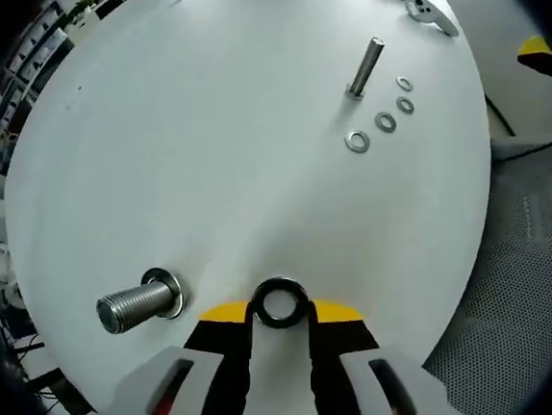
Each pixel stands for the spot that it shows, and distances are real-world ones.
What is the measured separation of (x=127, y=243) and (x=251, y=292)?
0.354 feet

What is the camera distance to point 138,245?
130 millimetres

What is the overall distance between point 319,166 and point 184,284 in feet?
0.409

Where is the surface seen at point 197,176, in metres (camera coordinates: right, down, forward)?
(-0.056, -0.022, 0.137)

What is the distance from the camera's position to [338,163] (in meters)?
0.135

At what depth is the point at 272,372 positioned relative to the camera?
113 millimetres

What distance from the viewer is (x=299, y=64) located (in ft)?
0.497

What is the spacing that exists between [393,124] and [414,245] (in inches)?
3.85

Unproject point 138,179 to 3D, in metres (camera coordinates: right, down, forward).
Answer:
(-0.112, -0.024, 0.139)

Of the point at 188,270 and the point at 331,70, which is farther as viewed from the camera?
the point at 331,70

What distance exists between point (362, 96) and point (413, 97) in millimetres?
62

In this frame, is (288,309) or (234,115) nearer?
(288,309)

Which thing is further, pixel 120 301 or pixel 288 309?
pixel 288 309

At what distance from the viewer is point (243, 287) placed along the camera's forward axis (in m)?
0.124

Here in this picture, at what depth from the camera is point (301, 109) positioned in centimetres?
14.3

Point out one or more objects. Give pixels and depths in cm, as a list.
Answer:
- dark washer (280,302): 12.1 cm
- white round table (196,133): 14.2 cm
- big threaded stud (135,306): 7.5 cm
- slim bolt (365,68): 10.8 cm

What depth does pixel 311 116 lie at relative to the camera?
0.141 metres

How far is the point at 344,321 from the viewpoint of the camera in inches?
3.00
